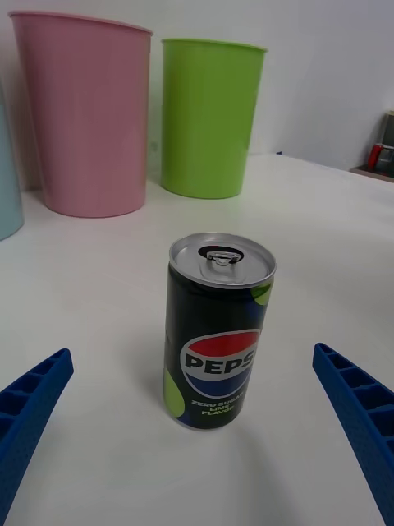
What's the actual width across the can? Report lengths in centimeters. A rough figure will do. Around 5 cm, I'd say.
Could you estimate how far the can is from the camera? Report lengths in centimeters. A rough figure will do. 15 cm.
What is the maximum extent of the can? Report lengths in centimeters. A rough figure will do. It comes to about 11 cm.
